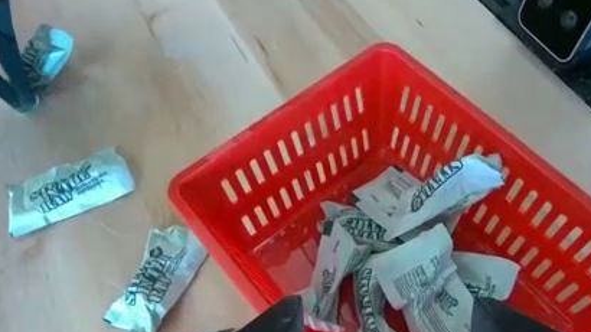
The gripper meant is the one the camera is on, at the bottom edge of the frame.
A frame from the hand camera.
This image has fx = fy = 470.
How far left or right of the fingertips is the whitish packet at (78,186)?
Answer:
Left 0.145 metres.
Looking down the gripper's axis, how far ahead of the tips is the whitish packet at (78,186)?
Answer:
0.130 metres.
